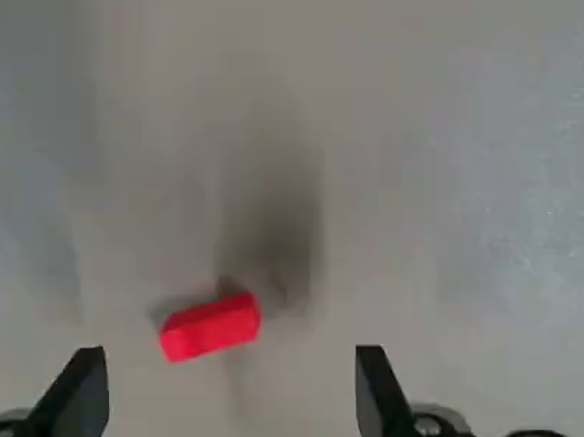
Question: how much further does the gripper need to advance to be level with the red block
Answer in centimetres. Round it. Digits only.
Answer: 2

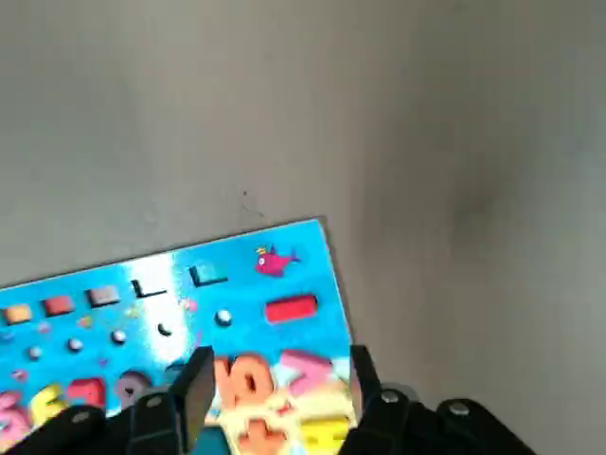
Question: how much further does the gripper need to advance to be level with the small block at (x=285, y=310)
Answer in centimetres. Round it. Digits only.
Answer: 8

